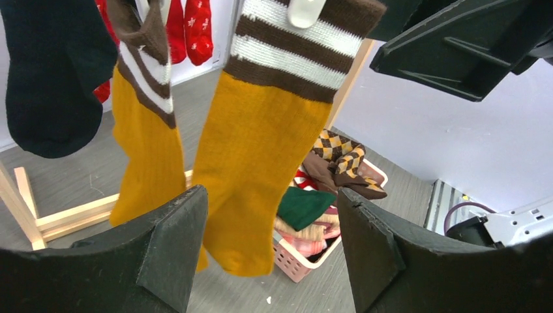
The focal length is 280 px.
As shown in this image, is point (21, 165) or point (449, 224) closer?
point (21, 165)

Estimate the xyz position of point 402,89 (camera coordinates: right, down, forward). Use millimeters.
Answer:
(318, -174, 706)

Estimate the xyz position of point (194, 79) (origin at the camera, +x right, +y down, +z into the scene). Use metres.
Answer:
(-0.233, -0.222, 0.796)

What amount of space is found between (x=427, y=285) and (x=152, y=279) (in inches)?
2.92

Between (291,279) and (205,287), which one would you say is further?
(291,279)

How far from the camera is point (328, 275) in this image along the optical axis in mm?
484

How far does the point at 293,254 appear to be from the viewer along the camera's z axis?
40.0 centimetres

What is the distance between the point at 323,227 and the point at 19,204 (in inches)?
15.08

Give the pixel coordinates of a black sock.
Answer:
(52,78)

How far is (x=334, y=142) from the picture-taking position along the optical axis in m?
0.608

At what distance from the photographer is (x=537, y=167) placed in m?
0.634

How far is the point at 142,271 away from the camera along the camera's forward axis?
7.7 cm

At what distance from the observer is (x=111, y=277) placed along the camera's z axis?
0.063 metres

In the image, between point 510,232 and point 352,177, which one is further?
point 352,177

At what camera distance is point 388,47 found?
0.131m

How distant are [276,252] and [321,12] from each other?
15.16 inches

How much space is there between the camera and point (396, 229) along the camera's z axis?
8.5cm

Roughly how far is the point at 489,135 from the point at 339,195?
700 mm
